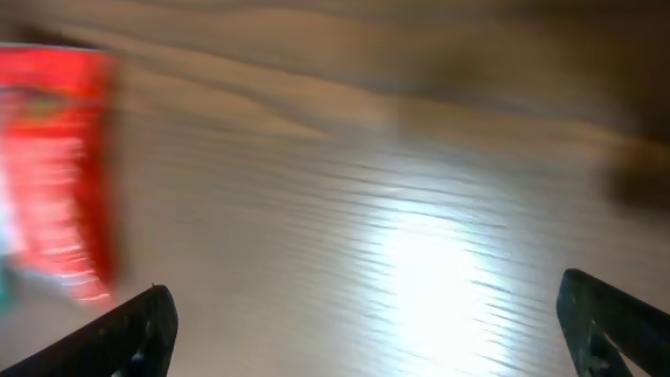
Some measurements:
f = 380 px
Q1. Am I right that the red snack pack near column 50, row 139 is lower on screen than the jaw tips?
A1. no

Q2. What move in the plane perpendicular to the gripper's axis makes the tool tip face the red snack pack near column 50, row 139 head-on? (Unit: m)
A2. 0.171 to the left, 0.001 up

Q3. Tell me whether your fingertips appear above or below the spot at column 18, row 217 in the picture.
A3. below

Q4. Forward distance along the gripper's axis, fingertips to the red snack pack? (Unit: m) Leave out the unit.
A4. 0.124

